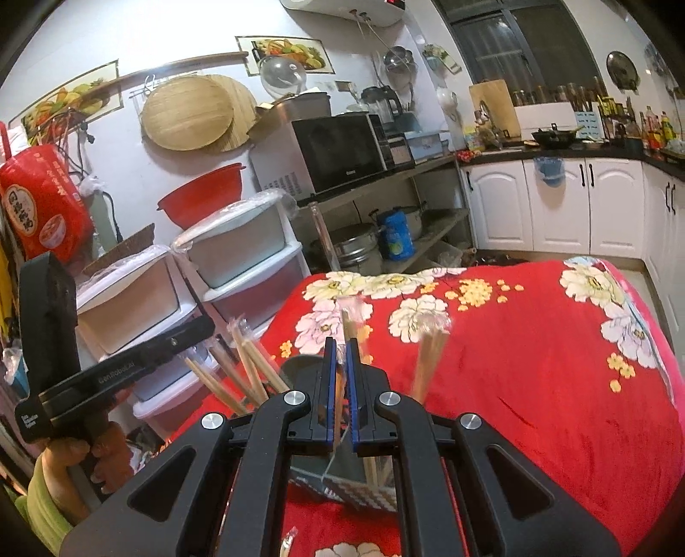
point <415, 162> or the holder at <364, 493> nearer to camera The holder at <364, 493> is nearer.
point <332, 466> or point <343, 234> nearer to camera Point <332, 466>.
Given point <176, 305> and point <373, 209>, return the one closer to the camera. Point <176, 305> sits closer.
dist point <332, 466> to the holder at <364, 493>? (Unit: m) About 0.03 m.
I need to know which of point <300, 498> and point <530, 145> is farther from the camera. Point <530, 145>.
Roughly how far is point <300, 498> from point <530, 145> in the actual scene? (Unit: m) My estimate is 1.91 m.
